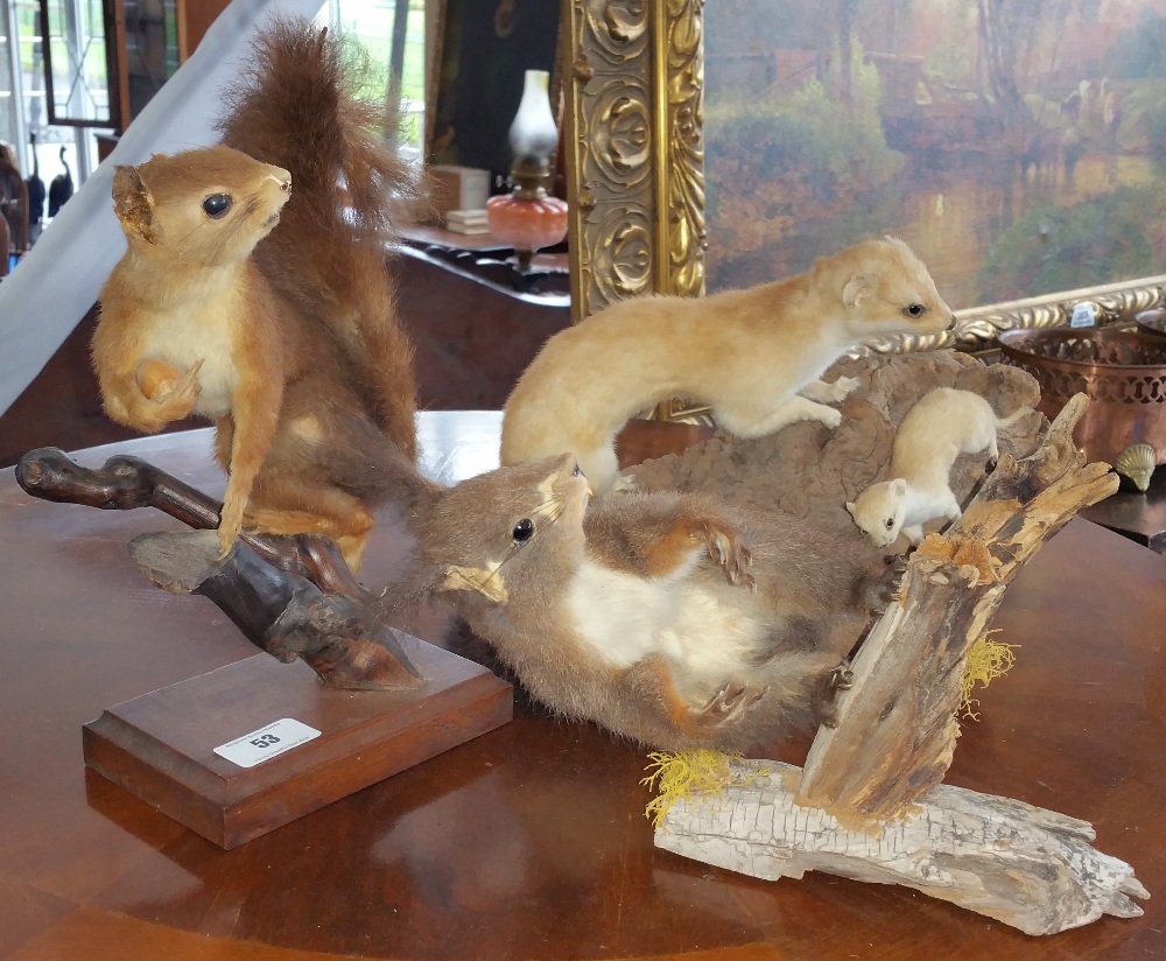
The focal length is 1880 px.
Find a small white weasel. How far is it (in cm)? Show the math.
Position in the image: (718, 356)
Opposite edges: (505, 422), (935, 289)
Size in pixels = √((935 − 505)² + (422 − 289)²) = 450 px
Actual size ≈ 20.8 cm
Distance from the camera = focal length × actual size ÷ size in pixels = 1880 × 20.8 ÷ 450 = 86.9 cm
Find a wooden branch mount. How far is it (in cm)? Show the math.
Position in the image: (917, 735)
Opposite edges: (865, 879), (1080, 394)
Size in pixels = √((1080 − 865)² + (879 − 394)²) = 531 px
Actual size ≈ 19.0 cm
Distance from the camera = focal length × actual size ÷ size in pixels = 1880 × 19.0 ÷ 531 = 67.3 cm
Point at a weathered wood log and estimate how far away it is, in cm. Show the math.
Position in the image: (911, 848)
Opposite edges: (669, 813), (1145, 890)
Size in pixels = √((1145 − 669)² + (890 − 813)²) = 482 px
Actual size ≈ 17.1 cm
Distance from the camera = focal length × actual size ÷ size in pixels = 1880 × 17.1 ÷ 482 = 66.7 cm
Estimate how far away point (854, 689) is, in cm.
67.8
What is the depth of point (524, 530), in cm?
67.4
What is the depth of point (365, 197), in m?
0.75
